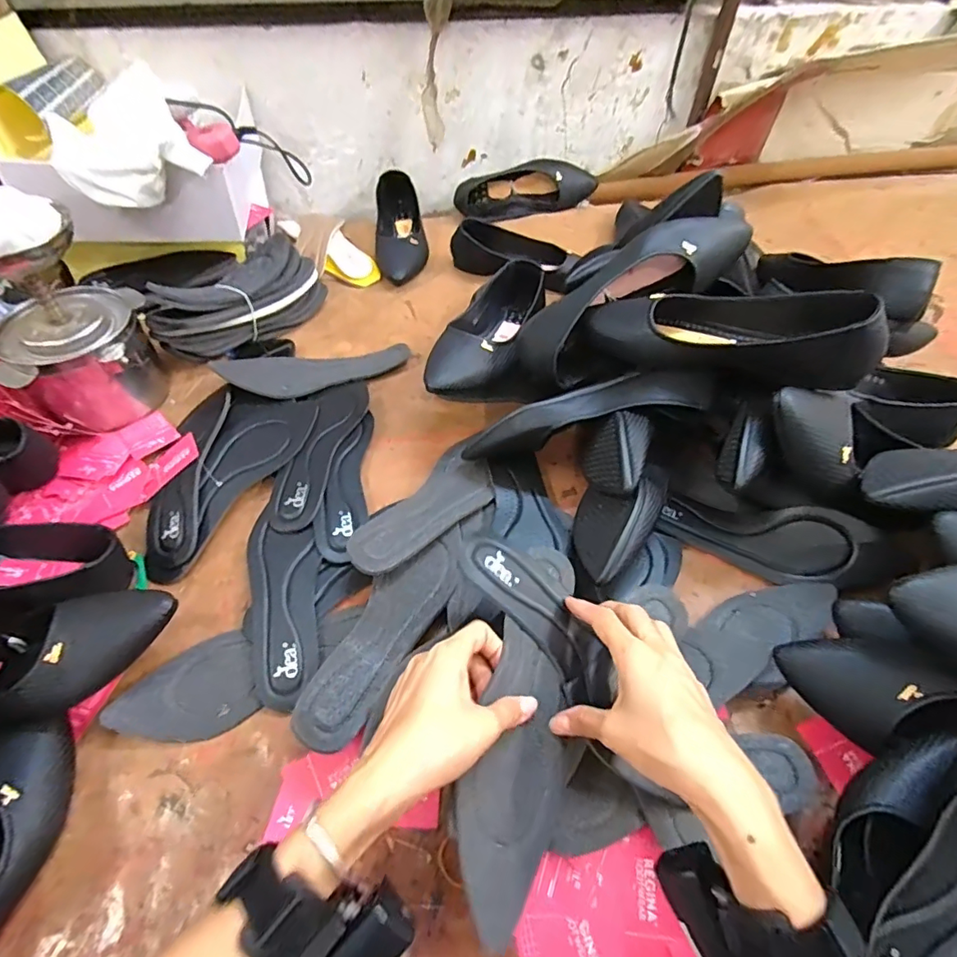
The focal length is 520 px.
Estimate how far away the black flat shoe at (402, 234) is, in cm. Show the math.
Edge pixels: (402, 171), (401, 285)
True size across the view ≈ 19.6 cm
Size in the image = √((402 − 401)² + (285 − 171)²) = 114 px
Depth = focal length × true size / size in the image = 520 × 19.6 / 114 = 89.4 cm
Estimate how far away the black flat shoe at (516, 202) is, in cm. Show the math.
Edge pixels: (453, 203), (597, 179)
True size across the view ≈ 27.0 cm
Size in the image = √((597 − 453)² + (203 − 179)²) = 146 px
Depth = focal length × true size / size in the image = 520 × 27.0 / 146 = 96.2 cm
